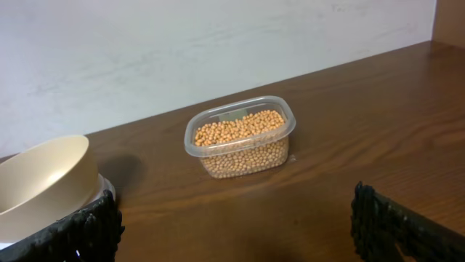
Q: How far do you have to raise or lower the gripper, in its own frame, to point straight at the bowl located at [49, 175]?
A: down by 15.7 cm
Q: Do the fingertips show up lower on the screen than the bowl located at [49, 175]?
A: yes
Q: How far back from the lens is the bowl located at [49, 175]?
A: 38.6 cm
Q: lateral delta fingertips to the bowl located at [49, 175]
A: left by 30.1 cm
